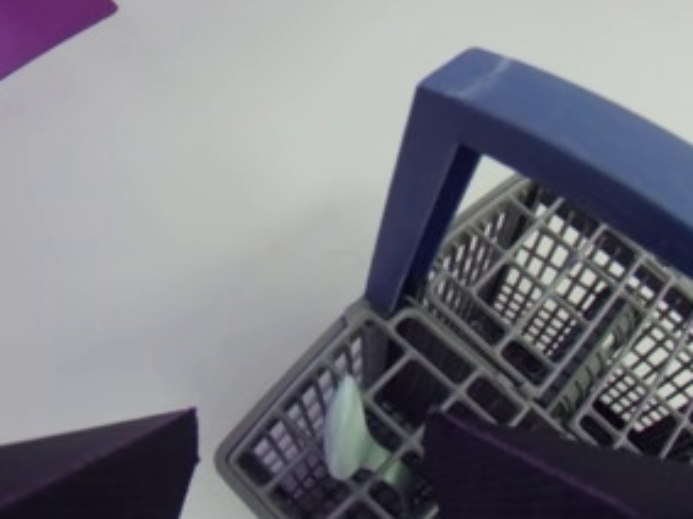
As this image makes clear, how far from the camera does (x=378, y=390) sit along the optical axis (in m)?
0.149

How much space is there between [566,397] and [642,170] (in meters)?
0.100

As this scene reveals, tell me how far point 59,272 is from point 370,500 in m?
0.259

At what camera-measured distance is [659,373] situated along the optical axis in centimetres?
14.8

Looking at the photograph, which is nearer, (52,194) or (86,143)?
(52,194)

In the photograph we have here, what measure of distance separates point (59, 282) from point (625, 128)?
1.045ft

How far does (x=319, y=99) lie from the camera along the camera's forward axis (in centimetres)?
38.0

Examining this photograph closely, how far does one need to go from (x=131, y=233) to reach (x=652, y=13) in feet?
1.680

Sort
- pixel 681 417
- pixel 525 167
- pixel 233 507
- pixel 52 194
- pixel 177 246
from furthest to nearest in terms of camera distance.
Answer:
1. pixel 52 194
2. pixel 177 246
3. pixel 233 507
4. pixel 681 417
5. pixel 525 167

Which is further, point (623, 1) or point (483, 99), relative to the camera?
point (623, 1)

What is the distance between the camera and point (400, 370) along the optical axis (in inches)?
6.00

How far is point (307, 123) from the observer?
0.367m

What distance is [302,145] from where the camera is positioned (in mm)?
356

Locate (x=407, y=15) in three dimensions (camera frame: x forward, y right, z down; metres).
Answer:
(0.435, 0.053, -0.204)

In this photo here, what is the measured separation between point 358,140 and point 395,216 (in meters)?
0.247

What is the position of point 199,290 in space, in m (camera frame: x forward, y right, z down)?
(0.302, -0.082, 0.017)

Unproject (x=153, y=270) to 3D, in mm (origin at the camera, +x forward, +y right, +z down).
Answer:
(310, -112, 6)

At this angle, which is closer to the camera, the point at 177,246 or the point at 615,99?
the point at 177,246

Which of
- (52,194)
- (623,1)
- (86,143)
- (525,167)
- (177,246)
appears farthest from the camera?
(623,1)

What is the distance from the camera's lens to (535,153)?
0.077m

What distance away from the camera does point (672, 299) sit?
168 millimetres

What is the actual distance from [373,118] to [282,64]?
89 millimetres

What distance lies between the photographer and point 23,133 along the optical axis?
0.376m
